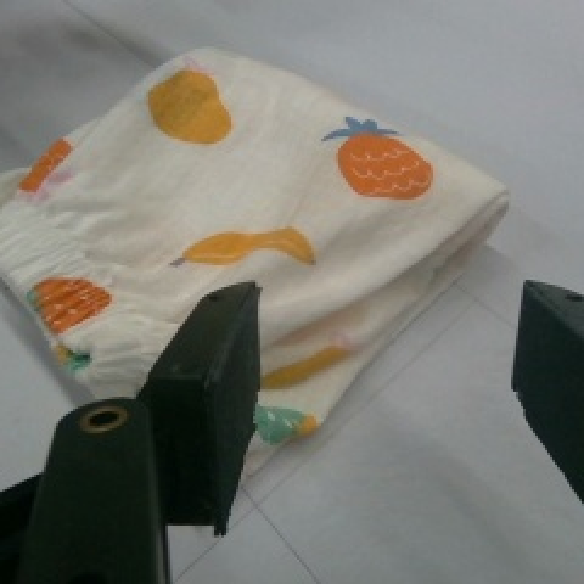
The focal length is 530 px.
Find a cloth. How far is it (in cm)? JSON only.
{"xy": [239, 229], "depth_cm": 16.8}
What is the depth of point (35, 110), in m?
0.255
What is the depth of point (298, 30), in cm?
27.2
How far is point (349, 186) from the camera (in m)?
0.164
